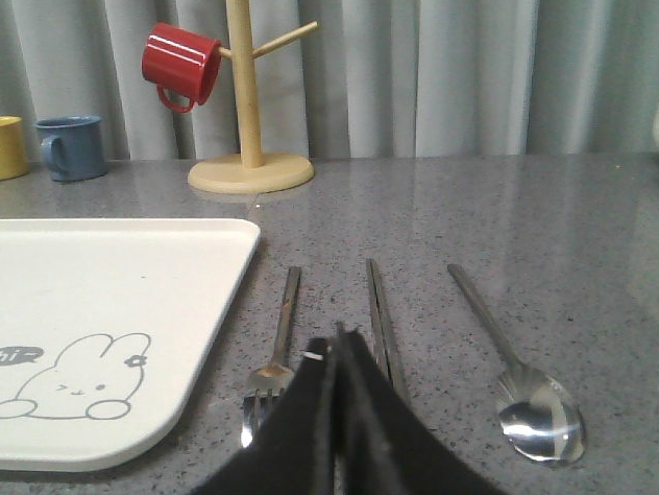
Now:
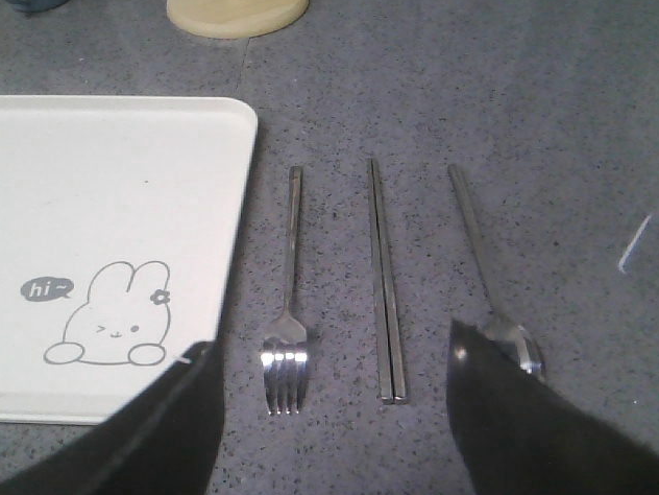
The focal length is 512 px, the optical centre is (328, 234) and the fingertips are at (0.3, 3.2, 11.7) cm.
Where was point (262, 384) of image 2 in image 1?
[239, 439]
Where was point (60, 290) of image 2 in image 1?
[28, 357]
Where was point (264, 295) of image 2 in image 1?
[252, 360]
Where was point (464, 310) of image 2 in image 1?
[478, 372]
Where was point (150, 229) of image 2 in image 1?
[138, 309]
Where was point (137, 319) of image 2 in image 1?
[105, 379]
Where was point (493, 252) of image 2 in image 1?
[504, 326]
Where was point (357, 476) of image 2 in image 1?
out of view
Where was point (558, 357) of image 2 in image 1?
[596, 413]
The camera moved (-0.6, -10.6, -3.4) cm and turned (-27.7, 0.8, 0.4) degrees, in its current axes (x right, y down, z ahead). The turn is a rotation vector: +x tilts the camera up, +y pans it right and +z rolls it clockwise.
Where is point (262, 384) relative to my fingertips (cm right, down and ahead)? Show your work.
Same point in image 1: (239, 439)
Lens distortion: small
Corrected for the turn = (239, 439) rotated by (27.7, -0.8, -0.4) degrees = (238, 182)
Parallax in y = 182 - 384 = -202 px
Pixels from centre = 182 - 234 = -52 px
Depth = (focal length × move down - pixels from centre × move ahead) / parallax = (512 × (-10.6) - (-52) × (-3.4)) / (-202) = (-5427.2 - 176.8) / (-202) = -5604 / (-202) = 27.7 cm
Right of the camera = (x - centre x) × depth / focal length = (262 - 328) × 27.7 / 512 = -3.6 cm
Down from the camera = (y - centre y) × depth / focal length = (384 - 234) × 27.7 / 512 = 8.1 cm
From the fingertips = (right, down, depth) - fingertips = (-3.6, 8.1, 27.7) - (0.3, 3.2, 11.7) = (-3.9, 4.9, 16.0) cm
Is that point where the fingertips would close? no
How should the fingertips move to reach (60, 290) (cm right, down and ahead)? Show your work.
Same point in image 1: (28, 357)
Lens distortion: small
Corrected for the turn = (28, 357) rotated by (27.7, -0.8, -0.4) degrees = (18, 107)
Parallax in y = 107 - 290 = -183 px
Pixels from centre = 107 - 234 = -127 px
Depth = (focal length × move down - pixels from centre × move ahead) / parallax = (512 × (-10.6) - (-127) × (-3.4)) / (-183) = (-5427.2 - 431.8) / (-183) = -5859 / (-183) = 32.0 cm
Right of the camera ≈ -16.5 cm
Down from the camera ≈ 3.5 cm
From the fingertips = (right, down, depth) - fingertips = (-16.5, 3.5, 32.0) - (0.3, 3.2, 11.7) = (-16.8, 0.3, 20.3) cm
Is that point where the fingertips would close? no
